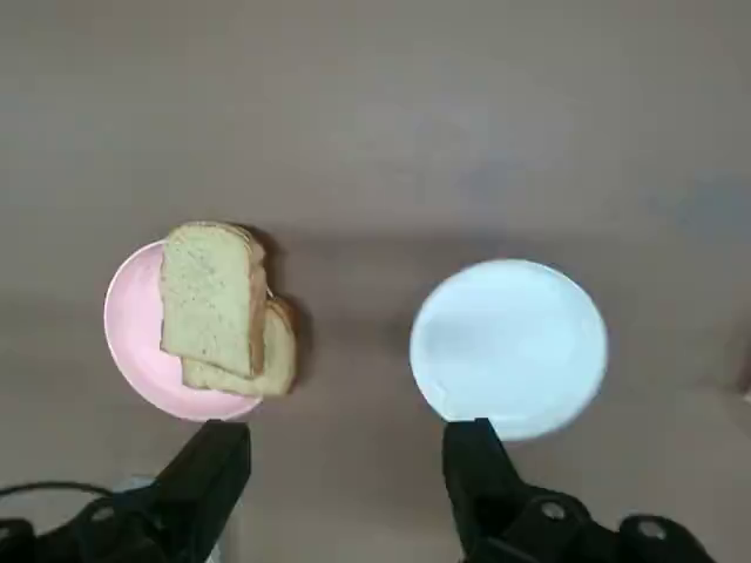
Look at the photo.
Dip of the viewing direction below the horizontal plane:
76°
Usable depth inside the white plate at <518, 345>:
1.5 centimetres
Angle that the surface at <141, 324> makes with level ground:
23°
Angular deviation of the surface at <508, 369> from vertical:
89°
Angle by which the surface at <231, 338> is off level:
8°
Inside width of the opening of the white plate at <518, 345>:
17.4 centimetres
